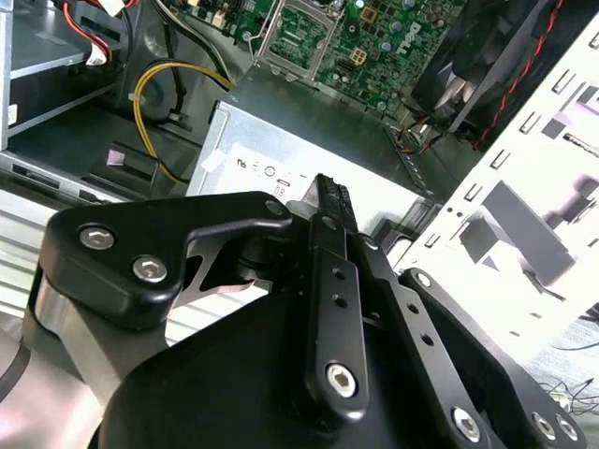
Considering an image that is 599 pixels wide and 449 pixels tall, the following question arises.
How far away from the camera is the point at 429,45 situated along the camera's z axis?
0.31m

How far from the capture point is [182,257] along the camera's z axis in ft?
0.26

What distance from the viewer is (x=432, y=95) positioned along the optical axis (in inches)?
10.05

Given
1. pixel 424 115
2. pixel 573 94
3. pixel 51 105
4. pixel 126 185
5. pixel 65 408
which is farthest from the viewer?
pixel 65 408

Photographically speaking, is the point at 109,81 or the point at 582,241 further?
the point at 582,241

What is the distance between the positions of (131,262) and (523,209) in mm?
363

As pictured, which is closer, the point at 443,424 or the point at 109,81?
the point at 443,424

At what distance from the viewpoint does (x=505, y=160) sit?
19.6cm

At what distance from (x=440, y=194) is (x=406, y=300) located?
6.40 inches

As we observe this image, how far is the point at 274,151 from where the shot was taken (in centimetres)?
21.5

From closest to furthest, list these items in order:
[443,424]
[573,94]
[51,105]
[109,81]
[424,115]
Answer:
[443,424] < [573,94] < [51,105] < [424,115] < [109,81]

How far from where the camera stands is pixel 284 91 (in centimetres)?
28.6

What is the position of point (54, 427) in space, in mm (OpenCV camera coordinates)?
(-253, 213, 379)

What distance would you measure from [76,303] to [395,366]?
0.07 metres

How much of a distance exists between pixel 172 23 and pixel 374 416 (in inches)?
13.17

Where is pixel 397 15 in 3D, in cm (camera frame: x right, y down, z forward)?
(8.1, -17.0, 30.3)

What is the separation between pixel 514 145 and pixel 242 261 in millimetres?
160

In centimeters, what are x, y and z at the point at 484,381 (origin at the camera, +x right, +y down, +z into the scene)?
(4.5, 3.9, 9.0)

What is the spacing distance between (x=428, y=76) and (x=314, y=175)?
0.12m

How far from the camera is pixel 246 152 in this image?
0.22 m

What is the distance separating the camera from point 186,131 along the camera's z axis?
36.9 cm

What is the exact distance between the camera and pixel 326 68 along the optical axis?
32.6cm

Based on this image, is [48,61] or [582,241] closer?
[48,61]
